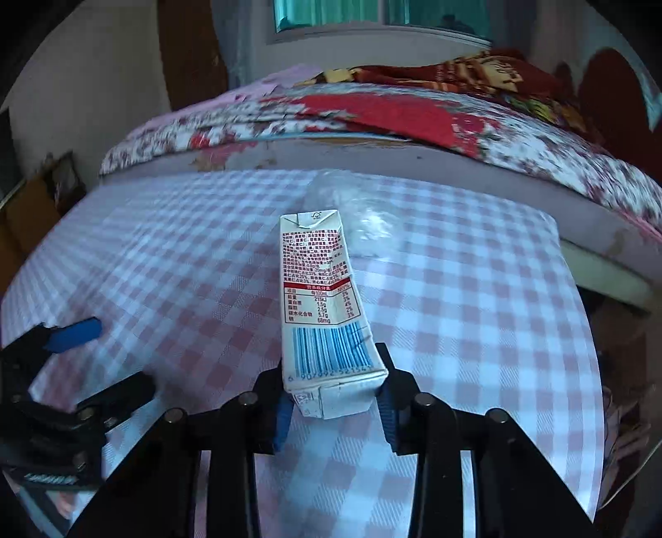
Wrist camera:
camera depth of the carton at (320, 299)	0.108 m
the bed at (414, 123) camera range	0.303 m
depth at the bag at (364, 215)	0.173 m
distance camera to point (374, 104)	0.331 m
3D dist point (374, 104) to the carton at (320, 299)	0.378 m
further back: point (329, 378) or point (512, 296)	Point (512, 296)
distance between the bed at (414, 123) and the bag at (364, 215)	0.246 m
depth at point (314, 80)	0.872 m
